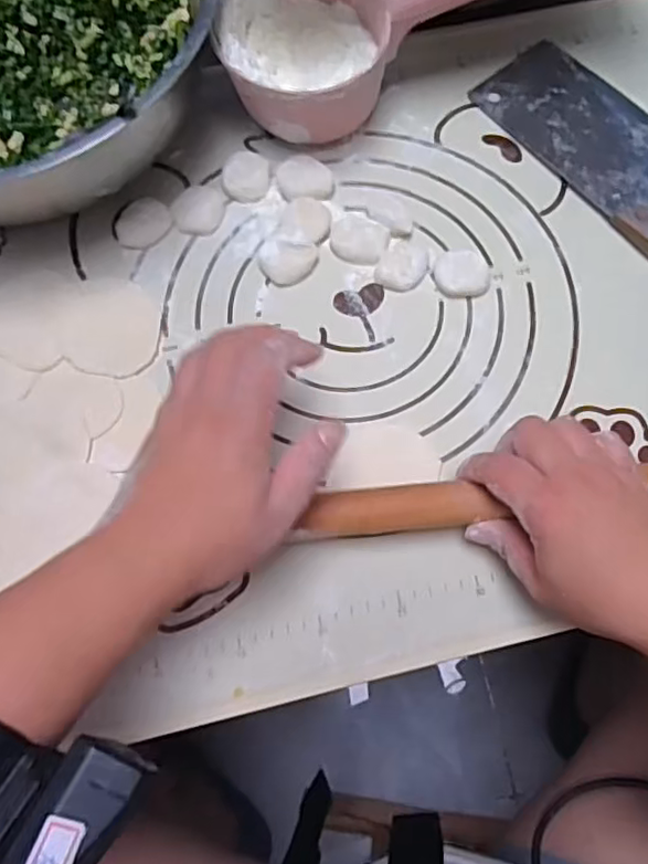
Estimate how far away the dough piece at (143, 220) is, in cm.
46.6
